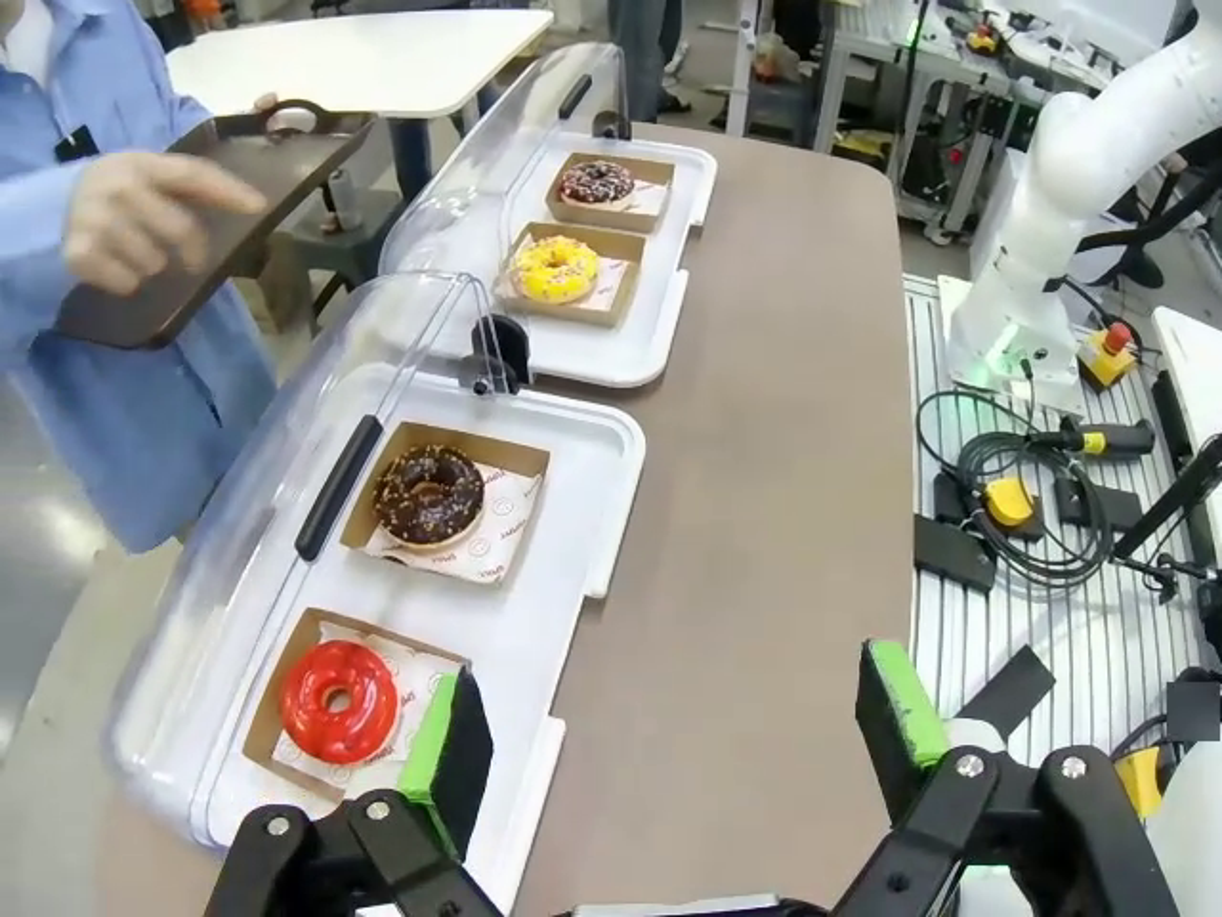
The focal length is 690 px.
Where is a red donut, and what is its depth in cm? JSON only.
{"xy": [340, 669], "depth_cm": 46.7}
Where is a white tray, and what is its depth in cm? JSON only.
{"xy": [516, 625], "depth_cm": 52.1}
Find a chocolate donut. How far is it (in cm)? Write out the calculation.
Location: (430, 491)
Edges: (391, 534), (467, 459)
Apparent size = √((467 - 391)² + (534 - 459)²) = 107 px
Physical size ≈ 9.0 cm
Distance from the camera = focal length × physical size / apparent size = 690 × 9.0 / 107 = 58.0 cm
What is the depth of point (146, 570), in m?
1.480
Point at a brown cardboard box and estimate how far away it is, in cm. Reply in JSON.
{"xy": [646, 170], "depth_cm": 85.2}
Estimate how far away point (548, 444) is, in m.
0.614
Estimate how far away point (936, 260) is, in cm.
218.5
